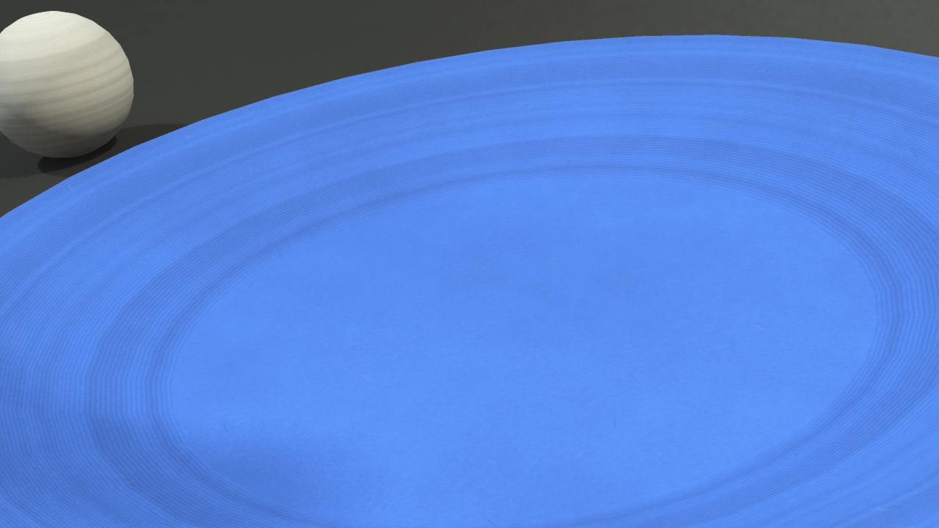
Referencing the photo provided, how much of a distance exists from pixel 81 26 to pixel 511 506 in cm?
23.5

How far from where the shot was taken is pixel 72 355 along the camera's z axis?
0.227m

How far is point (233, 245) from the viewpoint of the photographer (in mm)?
271

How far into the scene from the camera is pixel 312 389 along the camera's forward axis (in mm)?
216

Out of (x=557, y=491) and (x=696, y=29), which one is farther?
(x=696, y=29)

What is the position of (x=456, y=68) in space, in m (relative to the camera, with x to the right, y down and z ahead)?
(-0.003, -0.051, 0.320)

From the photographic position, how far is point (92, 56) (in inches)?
13.75

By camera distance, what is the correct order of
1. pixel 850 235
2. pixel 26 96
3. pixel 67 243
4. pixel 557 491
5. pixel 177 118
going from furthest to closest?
pixel 177 118 → pixel 26 96 → pixel 67 243 → pixel 850 235 → pixel 557 491

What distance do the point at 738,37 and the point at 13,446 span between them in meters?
0.196

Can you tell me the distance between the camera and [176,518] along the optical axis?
0.178 m

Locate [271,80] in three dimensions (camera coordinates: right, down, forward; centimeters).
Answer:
(-6.7, -6.2, 41.6)

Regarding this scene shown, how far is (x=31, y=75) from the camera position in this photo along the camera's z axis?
0.342 meters

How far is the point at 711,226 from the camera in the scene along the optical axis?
0.252 meters

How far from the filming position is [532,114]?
1.002 ft

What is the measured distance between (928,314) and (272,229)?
14.2 centimetres

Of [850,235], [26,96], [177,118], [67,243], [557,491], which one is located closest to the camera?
[557,491]

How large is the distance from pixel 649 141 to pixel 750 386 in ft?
0.343

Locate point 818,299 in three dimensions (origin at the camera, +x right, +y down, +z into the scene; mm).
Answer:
(62, 6, 219)

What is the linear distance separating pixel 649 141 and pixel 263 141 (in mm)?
93

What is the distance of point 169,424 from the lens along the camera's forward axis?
0.692 feet

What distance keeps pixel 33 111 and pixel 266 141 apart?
0.282 ft

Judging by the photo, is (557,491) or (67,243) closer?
(557,491)

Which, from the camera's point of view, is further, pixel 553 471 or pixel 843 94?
pixel 843 94
